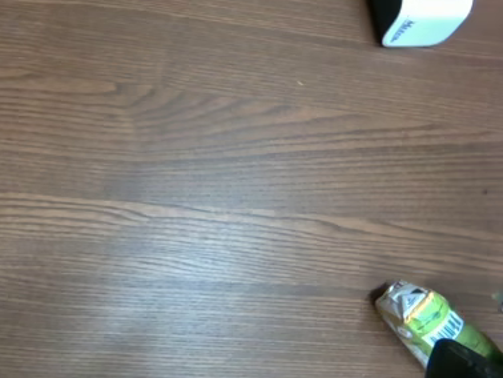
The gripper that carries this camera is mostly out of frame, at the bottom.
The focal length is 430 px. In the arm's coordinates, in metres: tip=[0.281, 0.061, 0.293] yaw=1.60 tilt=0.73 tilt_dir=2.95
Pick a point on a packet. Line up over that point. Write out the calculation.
Packet: pixel (425, 322)
Going straight down, the gripper lands at: (125, 330)
Offset right in the picture ≈ 0.254 m
Offset up in the picture ≈ 0.008 m
Picture right, in the arm's axes = (cos(yaw), sin(yaw)) = (cos(1.60), sin(1.60)) = (-0.029, 1.000)
Picture up, in the arm's axes = (-sin(yaw), cos(yaw)) = (-1.000, -0.029)
Move = offset right × picture right + offset up × picture up = 0.254 × (-0.029, 1.000) + 0.008 × (-1.000, -0.029) = (-0.015, 0.254) m
Target = tip + move = (0.281, 0.061) + (-0.015, 0.254) = (0.266, 0.315) m
Distance to move = √((-0.015)² + 0.254²) = 0.254 m
Lined up before the move (within 0.02 m)? 0.254 ≥ 0.02, so no
